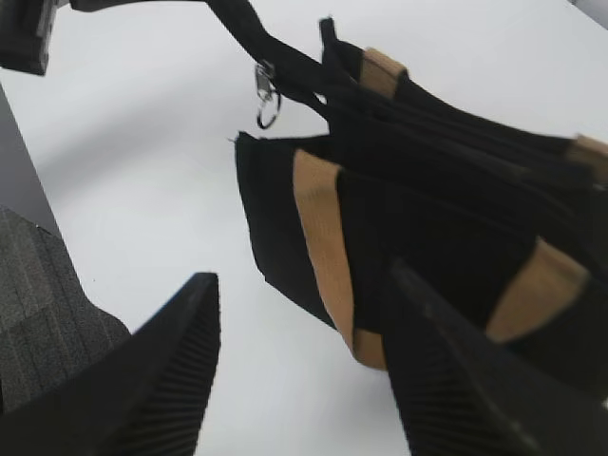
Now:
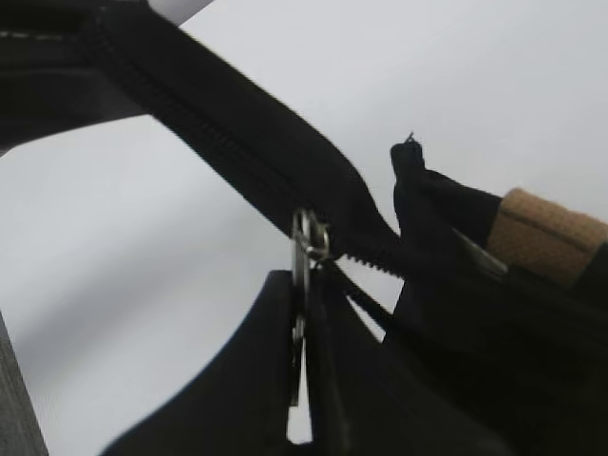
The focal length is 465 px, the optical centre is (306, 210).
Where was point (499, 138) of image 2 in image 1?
[407, 59]
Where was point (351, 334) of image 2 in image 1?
on the gripper
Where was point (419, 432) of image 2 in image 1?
on the gripper
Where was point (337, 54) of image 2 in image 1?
out of view
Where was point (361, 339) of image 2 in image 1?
on the gripper
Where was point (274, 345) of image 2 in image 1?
on the gripper
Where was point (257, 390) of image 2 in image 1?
on the gripper
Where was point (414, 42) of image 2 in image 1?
out of view
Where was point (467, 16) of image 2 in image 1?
out of view
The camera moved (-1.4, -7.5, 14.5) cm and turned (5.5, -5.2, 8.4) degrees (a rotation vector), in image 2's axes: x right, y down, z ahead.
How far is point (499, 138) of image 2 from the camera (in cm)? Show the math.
In image 1: (407, 59)
Lens distortion: small
Without the rotation = (407, 59) rotated by (-5.5, 5.2, -8.4) degrees = (429, 88)
Parallax in x = 429 - 499 = -70 px
Pixels from centre = 429 - 306 = 123 px
Depth = (focal length × move right - pixels from centre × move ahead) / parallax = (465 × (-1.4) - 123 × 14.5) / (-70) = (-651 - 1783.5) / (-70) = -2434.5 / (-70) = 34.8 cm
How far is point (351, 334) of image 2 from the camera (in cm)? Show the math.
In image 1: it moves with the camera, so can't triangulate
Depth ≈ 8.6 cm
